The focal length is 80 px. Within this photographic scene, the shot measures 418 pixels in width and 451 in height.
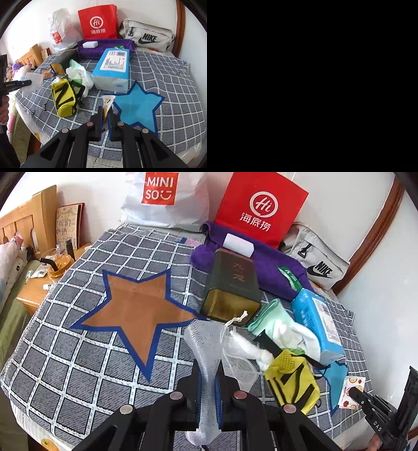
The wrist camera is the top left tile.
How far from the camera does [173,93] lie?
0.186 metres

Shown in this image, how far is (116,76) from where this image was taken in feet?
0.582

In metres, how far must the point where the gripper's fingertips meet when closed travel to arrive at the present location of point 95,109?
0.067

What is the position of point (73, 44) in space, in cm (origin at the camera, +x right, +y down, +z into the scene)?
(-22.1, -30.5, 46.4)

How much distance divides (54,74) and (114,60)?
0.275 m

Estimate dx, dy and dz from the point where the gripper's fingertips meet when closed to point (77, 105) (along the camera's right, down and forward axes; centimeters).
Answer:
(-6.7, 0.3, 4.7)

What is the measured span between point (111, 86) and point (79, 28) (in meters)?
0.604

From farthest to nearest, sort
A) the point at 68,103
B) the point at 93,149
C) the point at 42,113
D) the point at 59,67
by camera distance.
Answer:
the point at 59,67 > the point at 42,113 > the point at 68,103 > the point at 93,149

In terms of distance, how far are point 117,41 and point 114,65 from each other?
325 mm

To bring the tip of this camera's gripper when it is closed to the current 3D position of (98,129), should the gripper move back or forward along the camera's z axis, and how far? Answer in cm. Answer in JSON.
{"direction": "back", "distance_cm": 6.2}

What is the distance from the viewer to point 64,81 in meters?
0.196

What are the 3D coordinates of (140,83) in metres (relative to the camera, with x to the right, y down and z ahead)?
(0.110, -0.013, 0.228)

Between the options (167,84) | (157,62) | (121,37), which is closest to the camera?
(167,84)

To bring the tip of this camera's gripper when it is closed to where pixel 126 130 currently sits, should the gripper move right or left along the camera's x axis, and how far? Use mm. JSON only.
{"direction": "right", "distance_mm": 19}

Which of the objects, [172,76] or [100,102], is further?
[172,76]

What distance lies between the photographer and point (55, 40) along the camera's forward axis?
0.424 meters

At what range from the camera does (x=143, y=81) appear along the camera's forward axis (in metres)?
0.232

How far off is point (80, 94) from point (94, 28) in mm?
450

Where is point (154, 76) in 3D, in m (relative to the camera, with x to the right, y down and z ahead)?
(0.162, -0.038, 0.225)

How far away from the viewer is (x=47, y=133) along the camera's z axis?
0.146 metres

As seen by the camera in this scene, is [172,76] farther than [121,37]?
No

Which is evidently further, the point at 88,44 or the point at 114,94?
the point at 88,44

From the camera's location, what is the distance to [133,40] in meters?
0.394

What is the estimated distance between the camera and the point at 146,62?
0.295 meters

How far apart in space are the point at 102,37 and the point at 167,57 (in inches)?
16.33

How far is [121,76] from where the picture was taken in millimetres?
177

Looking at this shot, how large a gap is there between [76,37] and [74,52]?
0.257 metres
